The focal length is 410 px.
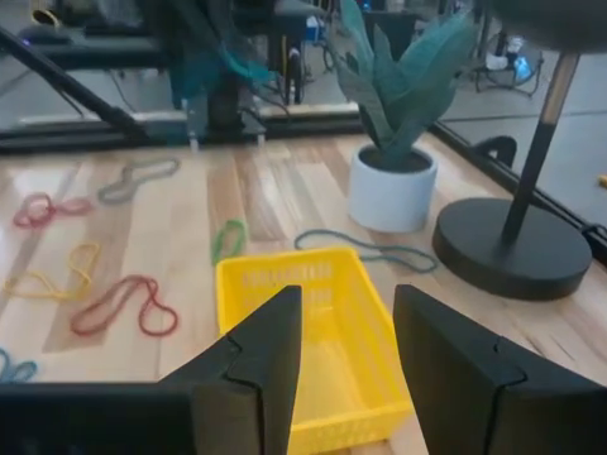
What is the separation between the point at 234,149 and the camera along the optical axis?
0.66m

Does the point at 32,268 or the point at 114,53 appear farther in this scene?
the point at 114,53

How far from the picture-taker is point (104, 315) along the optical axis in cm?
35.6

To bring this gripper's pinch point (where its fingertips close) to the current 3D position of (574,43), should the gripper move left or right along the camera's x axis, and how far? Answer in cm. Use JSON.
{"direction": "right", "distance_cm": 18.8}

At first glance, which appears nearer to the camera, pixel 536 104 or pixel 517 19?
pixel 517 19

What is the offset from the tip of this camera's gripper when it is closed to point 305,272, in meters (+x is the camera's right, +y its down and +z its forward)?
(-0.011, 0.017, 0.224)

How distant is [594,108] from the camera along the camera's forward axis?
3454 millimetres

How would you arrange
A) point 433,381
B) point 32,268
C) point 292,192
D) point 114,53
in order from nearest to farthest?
point 433,381
point 32,268
point 292,192
point 114,53

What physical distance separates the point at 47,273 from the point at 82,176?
8.50 inches

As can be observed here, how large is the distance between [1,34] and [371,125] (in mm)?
501

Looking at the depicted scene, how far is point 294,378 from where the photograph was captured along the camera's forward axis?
89mm

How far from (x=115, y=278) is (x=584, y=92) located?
452.5cm

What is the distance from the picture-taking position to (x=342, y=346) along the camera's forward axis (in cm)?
32.6

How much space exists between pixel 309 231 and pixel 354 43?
209mm

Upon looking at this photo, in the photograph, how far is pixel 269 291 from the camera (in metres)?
0.33

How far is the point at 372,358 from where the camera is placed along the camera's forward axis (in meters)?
0.28

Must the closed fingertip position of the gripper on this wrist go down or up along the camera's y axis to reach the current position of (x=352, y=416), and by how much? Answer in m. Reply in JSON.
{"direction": "down", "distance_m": 0.086}

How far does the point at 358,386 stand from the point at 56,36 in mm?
1192

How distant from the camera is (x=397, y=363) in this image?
0.25 meters

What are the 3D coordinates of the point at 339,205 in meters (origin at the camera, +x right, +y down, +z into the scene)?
(0.046, -0.028, 0.521)

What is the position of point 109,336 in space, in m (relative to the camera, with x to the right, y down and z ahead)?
(-0.158, 0.089, 0.336)

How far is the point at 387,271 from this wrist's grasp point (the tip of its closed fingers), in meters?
0.31

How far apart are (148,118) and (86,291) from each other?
1.315 feet

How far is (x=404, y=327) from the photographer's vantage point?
0.317 feet

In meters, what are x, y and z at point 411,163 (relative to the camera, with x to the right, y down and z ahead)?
(0.123, -0.073, 0.467)

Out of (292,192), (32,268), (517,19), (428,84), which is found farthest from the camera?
(292,192)

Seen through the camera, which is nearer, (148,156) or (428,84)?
(428,84)
